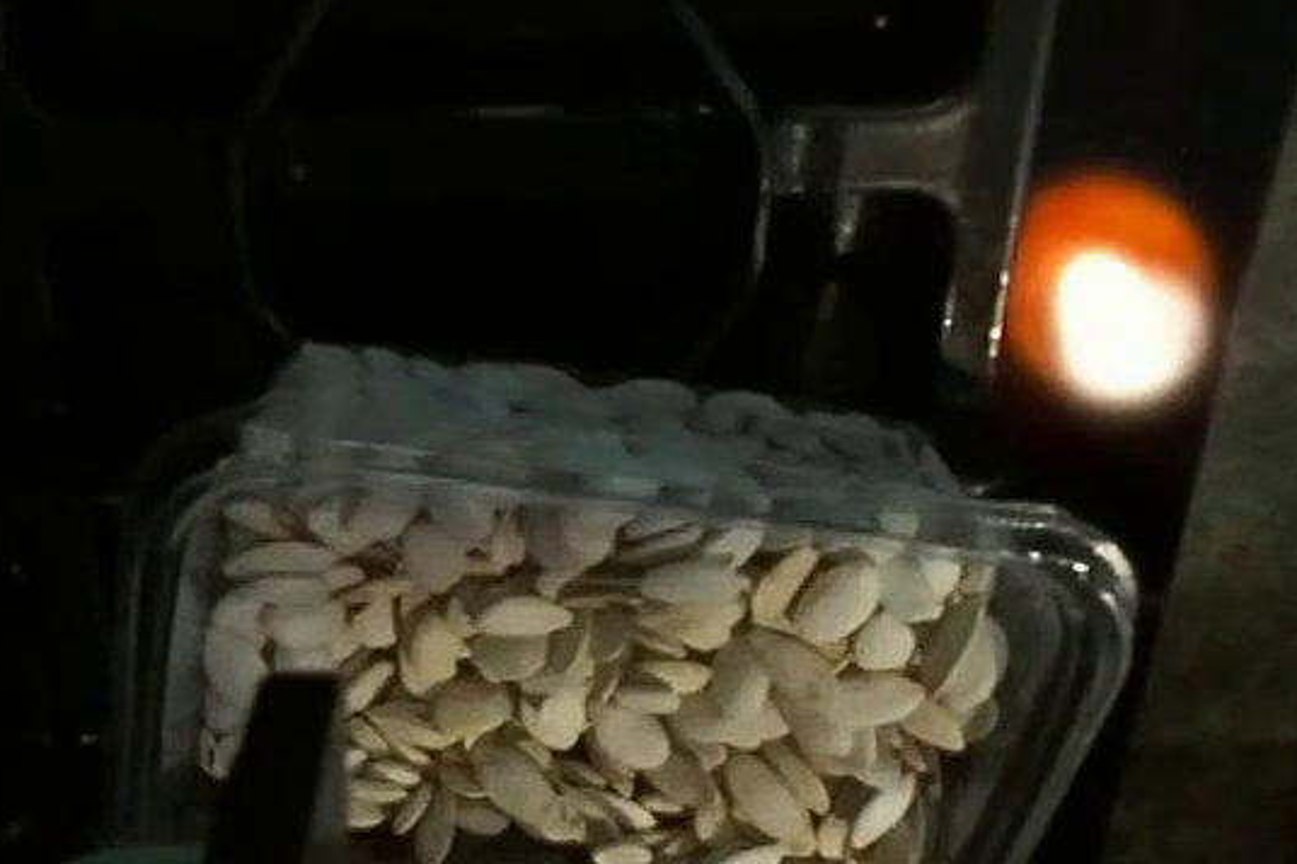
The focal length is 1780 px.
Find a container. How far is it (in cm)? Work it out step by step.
Position in the image: (548, 550)
Endpoints: (125, 627), (1076, 760)
Apparent size = √((1076 − 125)² + (760 − 627)²) = 960 px
True size ≈ 18.8 cm
Depth = focal length × true size ÷ apparent size = 1780 × 18.8 ÷ 960 = 34.9 cm
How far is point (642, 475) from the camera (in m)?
0.31
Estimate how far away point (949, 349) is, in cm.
40.0
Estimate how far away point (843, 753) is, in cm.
35.6
